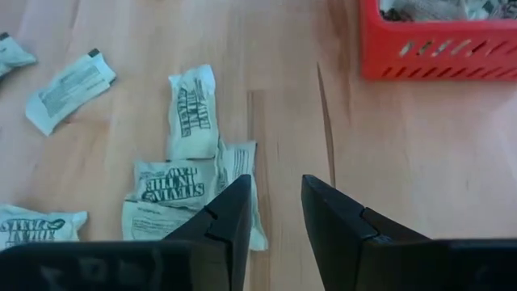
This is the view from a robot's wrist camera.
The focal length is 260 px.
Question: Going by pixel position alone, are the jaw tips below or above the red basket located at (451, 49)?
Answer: below

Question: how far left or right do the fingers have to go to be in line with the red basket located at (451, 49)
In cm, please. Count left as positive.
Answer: -7.3

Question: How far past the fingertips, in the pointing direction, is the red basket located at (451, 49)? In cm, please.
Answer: 2.4

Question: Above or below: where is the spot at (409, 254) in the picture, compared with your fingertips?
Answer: below

